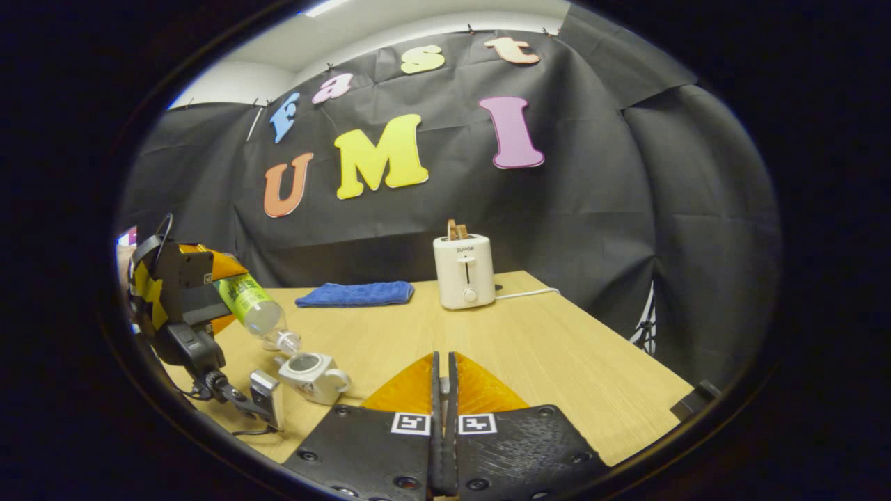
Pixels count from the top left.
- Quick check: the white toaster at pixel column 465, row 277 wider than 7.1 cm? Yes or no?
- Yes.
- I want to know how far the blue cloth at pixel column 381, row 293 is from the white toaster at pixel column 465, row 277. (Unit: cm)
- 27 cm.
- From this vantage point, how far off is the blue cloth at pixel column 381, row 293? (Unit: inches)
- 25 in.
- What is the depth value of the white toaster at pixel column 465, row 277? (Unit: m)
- 0.49 m.
